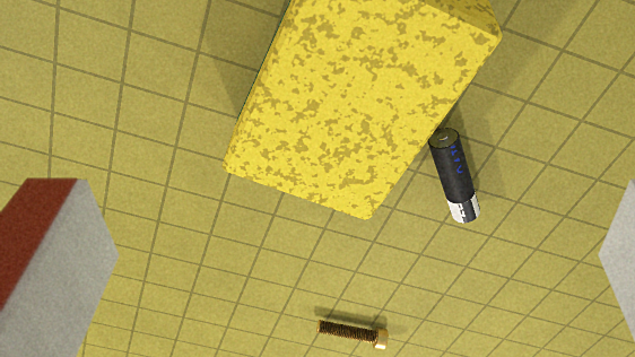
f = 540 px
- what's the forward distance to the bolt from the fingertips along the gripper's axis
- 0.119 m
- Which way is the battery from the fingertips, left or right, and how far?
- Right by 0.043 m
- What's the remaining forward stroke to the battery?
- 0.115 m
